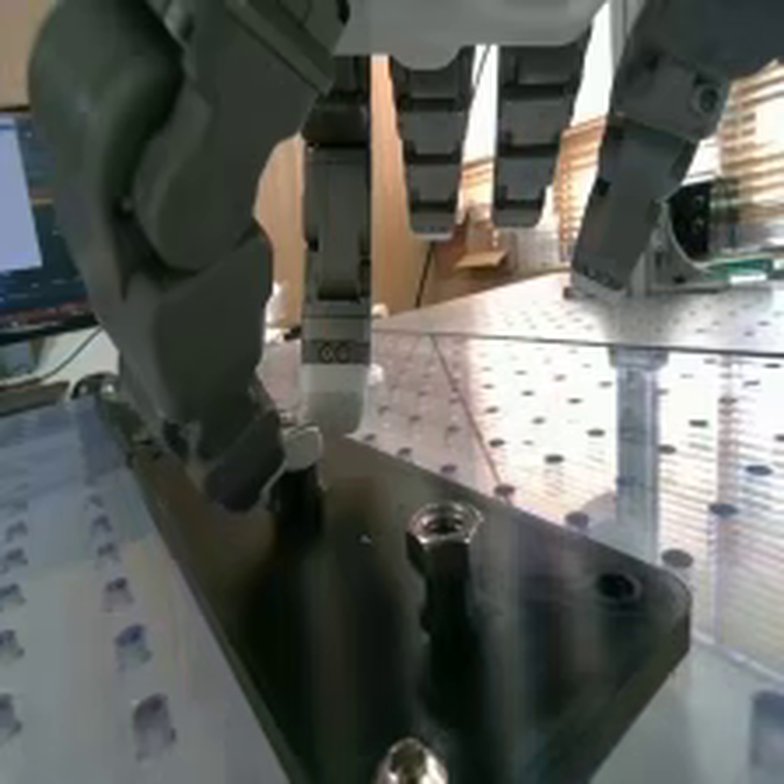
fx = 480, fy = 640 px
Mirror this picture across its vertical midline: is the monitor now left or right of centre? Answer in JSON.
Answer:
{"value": "right"}
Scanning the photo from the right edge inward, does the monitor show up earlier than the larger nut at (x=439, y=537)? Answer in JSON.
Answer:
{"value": "no"}
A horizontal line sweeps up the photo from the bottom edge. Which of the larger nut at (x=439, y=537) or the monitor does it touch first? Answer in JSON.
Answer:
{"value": "the larger nut"}
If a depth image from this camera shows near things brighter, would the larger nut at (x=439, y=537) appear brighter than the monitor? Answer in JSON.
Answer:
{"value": "yes"}
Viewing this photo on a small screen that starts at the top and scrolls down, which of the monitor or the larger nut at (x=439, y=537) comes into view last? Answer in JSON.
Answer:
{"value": "the larger nut"}
